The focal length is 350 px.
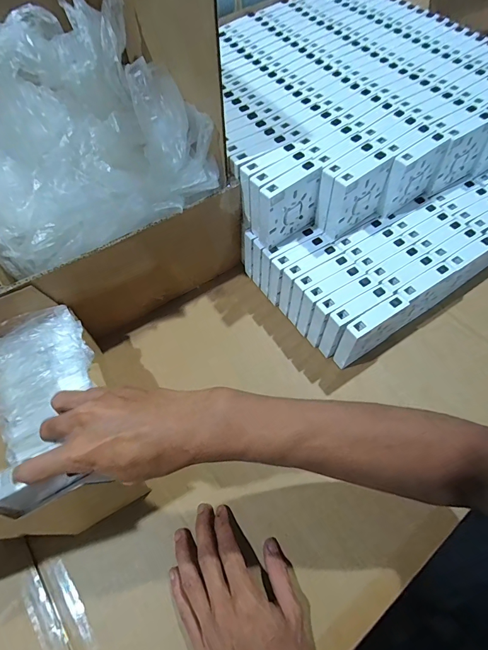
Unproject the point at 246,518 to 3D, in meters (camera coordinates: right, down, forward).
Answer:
(0.002, 0.212, 0.384)

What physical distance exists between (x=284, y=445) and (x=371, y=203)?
362 mm

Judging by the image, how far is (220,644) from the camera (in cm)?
30.1

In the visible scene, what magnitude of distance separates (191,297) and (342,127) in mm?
312

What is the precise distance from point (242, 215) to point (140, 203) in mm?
144

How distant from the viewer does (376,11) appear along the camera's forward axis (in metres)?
0.633

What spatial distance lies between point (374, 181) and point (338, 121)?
10.3 cm

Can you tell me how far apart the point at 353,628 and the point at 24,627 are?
1.031 feet

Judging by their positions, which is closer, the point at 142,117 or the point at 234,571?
the point at 234,571

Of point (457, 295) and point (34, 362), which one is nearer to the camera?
point (34, 362)

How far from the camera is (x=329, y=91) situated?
1.678 feet

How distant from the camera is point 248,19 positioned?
61.9cm

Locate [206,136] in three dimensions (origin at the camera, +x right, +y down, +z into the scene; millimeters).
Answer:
(-43, -215, 402)

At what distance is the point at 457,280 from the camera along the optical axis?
48.4 cm

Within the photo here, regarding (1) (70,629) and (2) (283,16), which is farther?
(2) (283,16)

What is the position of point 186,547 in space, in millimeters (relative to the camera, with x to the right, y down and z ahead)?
(-59, 227, 358)

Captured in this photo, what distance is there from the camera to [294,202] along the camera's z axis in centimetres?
43.7

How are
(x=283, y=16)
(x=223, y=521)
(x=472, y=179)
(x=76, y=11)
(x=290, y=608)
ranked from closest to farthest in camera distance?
1. (x=290, y=608)
2. (x=223, y=521)
3. (x=76, y=11)
4. (x=472, y=179)
5. (x=283, y=16)

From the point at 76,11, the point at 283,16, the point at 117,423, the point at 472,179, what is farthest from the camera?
the point at 283,16

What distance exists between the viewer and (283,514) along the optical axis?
38.2 centimetres

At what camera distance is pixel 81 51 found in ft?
1.404

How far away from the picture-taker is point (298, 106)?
0.493 m

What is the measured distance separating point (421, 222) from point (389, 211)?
0.152 feet
